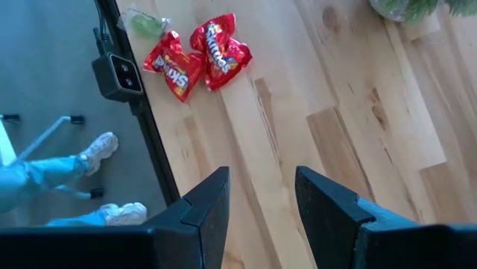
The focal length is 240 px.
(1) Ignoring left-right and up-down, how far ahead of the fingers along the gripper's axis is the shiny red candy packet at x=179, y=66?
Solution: Only counting the approach direction, the shiny red candy packet at x=179, y=66 is forward of the fingertip plane by 20.3 centimeters.
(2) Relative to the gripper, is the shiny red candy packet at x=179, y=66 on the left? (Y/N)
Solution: Y
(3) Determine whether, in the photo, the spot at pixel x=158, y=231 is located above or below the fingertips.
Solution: In the photo, the spot at pixel x=158, y=231 is below the fingertips.
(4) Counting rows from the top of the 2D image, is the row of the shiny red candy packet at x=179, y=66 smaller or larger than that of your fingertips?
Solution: The row number is smaller for the shiny red candy packet at x=179, y=66.
